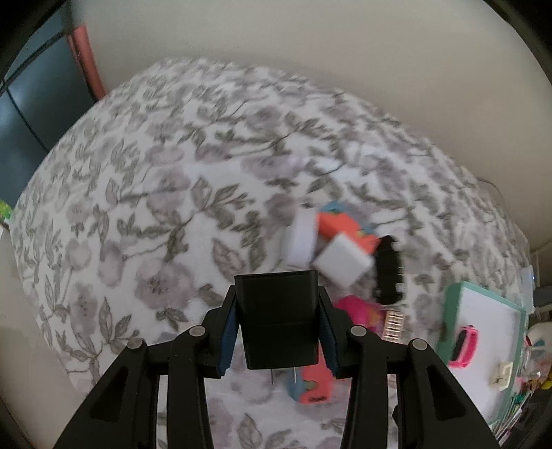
line length the flowered blanket near x=145, y=193 to the point at x=427, y=180: 42.6 cm
how much farther the flowered blanket near x=145, y=193 is than the point at x=347, y=335: 16.2 cm
larger camera distance the point at x=427, y=180 or the point at x=144, y=334: The point at x=427, y=180
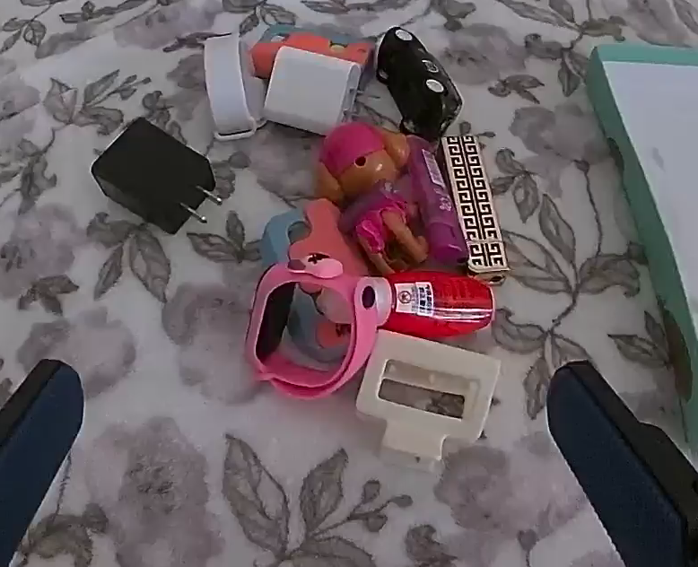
line length the purple tube near x=431, y=202 to the floral blanket near x=153, y=543: 19.6 cm
larger camera distance the purple tube near x=431, y=202 or the point at x=537, y=499: The purple tube near x=431, y=202
